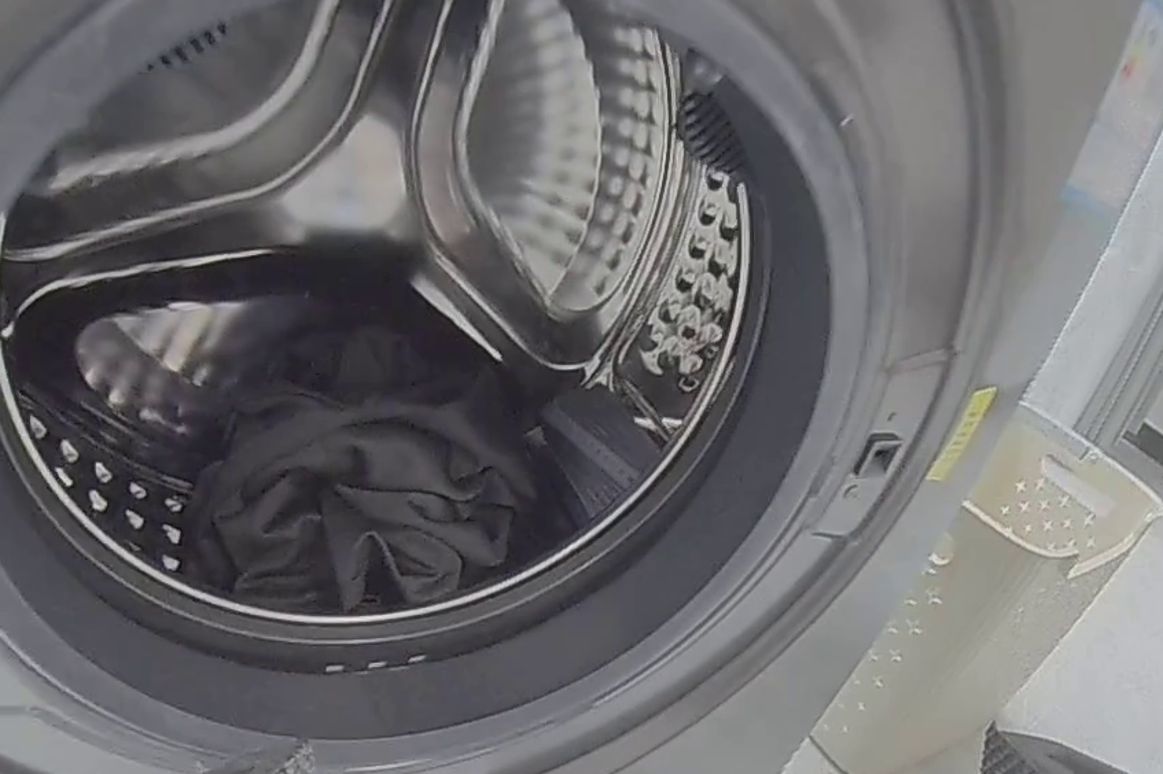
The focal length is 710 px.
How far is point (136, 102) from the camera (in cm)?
33.5
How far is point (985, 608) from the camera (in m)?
0.56
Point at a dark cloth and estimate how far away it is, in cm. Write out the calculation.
Pixel: (374, 479)
Opposite edges: (198, 489), (526, 447)
Size in the image = sqrt((526 - 198)**2 + (489 - 447)**2) = 331 px
True size ~ 17.6 cm
Distance = focal length * true size / size in the image = 710 * 17.6 / 331 = 37.8 cm
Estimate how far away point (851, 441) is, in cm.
30.2
